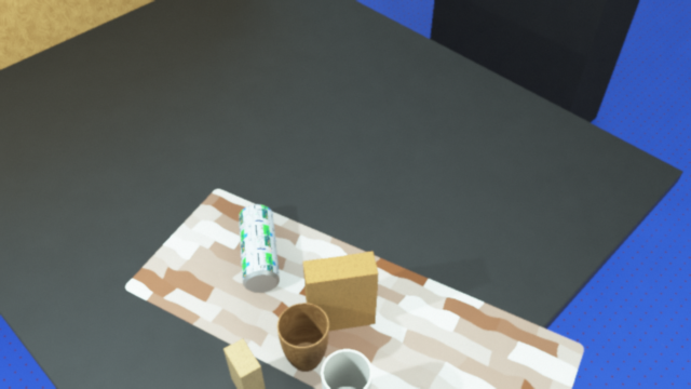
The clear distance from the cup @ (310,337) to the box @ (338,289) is 0.5 centimeters.
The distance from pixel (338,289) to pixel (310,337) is 9.6 centimeters.
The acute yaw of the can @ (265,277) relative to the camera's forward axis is 9 degrees.
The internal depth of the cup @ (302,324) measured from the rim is 8.0 centimeters.
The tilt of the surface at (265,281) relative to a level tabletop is 90 degrees.
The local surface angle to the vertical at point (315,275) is 90 degrees.
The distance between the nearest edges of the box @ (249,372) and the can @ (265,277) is 11.6 centimeters.
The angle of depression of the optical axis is 47 degrees.
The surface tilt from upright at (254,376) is 1 degree.
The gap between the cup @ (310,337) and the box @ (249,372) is 3.8 centimeters.
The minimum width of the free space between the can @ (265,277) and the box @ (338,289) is 5.5 centimeters.
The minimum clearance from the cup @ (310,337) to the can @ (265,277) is 8.6 centimeters.
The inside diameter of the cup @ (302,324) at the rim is 6.2 centimeters.
